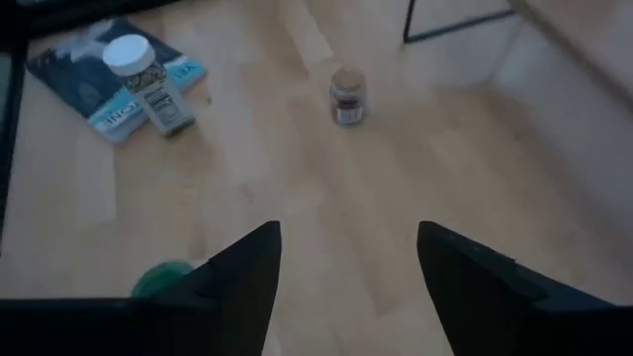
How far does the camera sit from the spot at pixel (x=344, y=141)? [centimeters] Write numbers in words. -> Thirty-seven centimetres.
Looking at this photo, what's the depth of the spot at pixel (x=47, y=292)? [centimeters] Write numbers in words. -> Thirty centimetres.
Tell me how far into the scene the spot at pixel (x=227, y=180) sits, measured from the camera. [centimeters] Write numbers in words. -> Thirty-five centimetres.
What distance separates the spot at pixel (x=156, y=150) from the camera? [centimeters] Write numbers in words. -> Thirty-eight centimetres.
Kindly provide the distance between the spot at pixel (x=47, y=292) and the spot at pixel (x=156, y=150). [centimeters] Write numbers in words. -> Seventeen centimetres.
